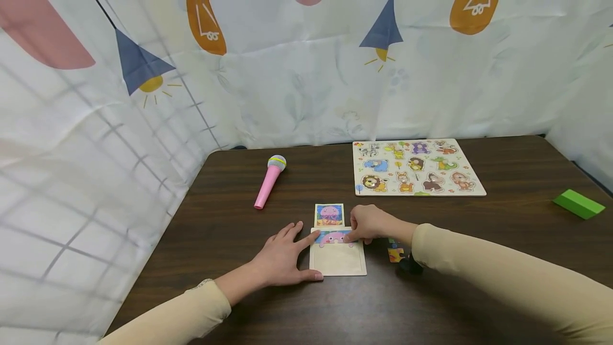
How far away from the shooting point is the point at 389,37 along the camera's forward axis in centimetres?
45.8

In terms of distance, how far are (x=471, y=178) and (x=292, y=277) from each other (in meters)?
0.49

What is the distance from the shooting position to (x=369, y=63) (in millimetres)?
524

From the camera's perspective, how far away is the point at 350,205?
1.744 ft

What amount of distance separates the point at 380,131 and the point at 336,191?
0.859 ft

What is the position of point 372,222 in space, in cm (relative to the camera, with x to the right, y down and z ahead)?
(10.1, 9.7, 39.0)

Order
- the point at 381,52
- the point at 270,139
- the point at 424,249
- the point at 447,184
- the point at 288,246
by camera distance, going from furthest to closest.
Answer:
1. the point at 270,139
2. the point at 447,184
3. the point at 381,52
4. the point at 288,246
5. the point at 424,249

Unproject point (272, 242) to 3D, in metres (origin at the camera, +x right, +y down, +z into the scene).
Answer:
(-0.083, 0.152, 0.432)

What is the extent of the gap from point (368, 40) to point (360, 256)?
51.0 centimetres

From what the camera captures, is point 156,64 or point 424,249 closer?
point 424,249

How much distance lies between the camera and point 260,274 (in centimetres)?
34.2

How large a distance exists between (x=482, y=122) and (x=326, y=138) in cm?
45.0

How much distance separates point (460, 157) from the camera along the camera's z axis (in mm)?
607

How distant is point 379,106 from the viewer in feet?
2.04

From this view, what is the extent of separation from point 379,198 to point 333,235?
15.3cm

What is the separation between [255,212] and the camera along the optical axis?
54.6cm

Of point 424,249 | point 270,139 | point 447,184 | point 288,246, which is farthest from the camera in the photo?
point 270,139

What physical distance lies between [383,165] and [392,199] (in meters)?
0.12

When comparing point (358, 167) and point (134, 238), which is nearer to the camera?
point (134, 238)

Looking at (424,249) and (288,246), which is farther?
(288,246)

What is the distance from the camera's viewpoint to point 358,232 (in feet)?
1.40

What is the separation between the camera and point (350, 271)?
424 mm

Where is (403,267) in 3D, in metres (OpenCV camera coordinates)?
(0.152, 0.182, 0.384)
